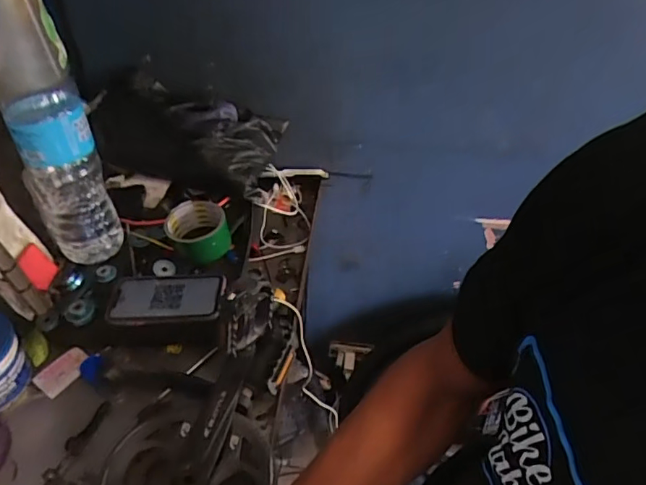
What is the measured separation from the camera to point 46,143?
2.034 ft

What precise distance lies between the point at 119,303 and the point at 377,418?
1.376ft

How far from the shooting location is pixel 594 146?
28.5 centimetres

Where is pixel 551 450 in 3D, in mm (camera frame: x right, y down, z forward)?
(106, 96, 236)

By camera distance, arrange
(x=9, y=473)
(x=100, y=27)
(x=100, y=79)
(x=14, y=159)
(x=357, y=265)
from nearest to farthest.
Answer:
(x=9, y=473) → (x=14, y=159) → (x=100, y=27) → (x=100, y=79) → (x=357, y=265)

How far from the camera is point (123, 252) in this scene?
81.1 cm

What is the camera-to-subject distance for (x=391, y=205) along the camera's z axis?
102.8 centimetres

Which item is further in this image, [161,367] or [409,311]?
[409,311]

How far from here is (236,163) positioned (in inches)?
31.65

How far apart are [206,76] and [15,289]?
0.46m

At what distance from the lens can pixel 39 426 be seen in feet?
2.08

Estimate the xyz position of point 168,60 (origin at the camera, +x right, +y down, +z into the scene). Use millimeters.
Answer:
(-247, -292, 818)

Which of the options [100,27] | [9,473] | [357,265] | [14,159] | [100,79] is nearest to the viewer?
[9,473]

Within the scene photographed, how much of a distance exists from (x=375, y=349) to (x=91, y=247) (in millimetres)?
794

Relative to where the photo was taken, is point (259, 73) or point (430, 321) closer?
point (259, 73)

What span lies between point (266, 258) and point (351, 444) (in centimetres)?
45.8

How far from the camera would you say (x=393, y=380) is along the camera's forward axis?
0.44m

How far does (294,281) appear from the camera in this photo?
2.605ft

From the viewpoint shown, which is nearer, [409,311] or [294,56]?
[294,56]

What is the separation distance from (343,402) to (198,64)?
887 millimetres

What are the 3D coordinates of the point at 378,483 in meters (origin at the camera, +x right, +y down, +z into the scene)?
(0.045, 0.195, 0.415)

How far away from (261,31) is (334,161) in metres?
0.33

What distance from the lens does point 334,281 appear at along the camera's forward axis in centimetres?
114.5
